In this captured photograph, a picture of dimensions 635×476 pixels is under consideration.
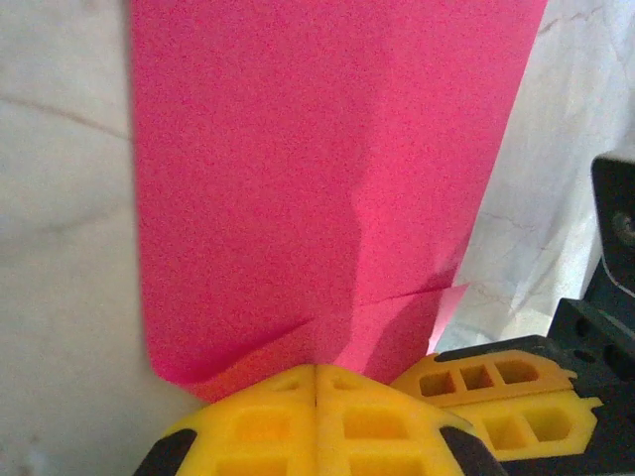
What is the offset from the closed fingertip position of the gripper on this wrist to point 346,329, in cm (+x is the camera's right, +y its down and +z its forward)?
(0.8, -1.3, 0.4)

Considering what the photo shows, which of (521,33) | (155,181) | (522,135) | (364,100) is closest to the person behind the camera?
(155,181)

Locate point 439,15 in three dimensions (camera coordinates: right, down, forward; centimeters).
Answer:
(2.7, -4.7, 8.2)

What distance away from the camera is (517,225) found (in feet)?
0.515

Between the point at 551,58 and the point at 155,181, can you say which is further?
the point at 551,58

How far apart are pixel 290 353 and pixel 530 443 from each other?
6.3 cm

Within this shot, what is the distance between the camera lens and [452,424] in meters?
0.064

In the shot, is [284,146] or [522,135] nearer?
[284,146]

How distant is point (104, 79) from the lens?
0.046m

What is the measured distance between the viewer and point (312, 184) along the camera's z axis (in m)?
0.073

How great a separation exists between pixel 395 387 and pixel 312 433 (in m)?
0.065

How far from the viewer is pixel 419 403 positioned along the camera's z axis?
7.2cm

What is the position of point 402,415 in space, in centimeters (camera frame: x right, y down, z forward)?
(1.6, 3.1, 6.9)

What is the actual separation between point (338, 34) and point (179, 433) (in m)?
0.072

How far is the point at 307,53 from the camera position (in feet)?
0.207

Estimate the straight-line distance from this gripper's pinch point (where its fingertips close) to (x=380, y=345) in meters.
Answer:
0.026

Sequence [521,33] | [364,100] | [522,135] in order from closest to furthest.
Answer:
[364,100] → [521,33] → [522,135]

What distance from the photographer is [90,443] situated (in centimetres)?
6.1

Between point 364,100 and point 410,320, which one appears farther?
point 410,320

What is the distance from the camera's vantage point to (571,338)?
0.138 meters

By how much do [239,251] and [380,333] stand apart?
0.057 meters

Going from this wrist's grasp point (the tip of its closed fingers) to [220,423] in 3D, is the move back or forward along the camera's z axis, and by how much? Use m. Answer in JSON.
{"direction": "back", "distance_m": 0.027}

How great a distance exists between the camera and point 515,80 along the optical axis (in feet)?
0.373

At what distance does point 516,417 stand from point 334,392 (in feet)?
0.185

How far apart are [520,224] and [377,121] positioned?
0.358ft

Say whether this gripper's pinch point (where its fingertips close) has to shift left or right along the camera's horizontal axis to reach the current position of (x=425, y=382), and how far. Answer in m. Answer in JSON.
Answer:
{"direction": "right", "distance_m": 0.035}

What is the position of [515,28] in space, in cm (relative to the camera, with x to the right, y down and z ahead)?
(5.5, -5.7, 10.4)
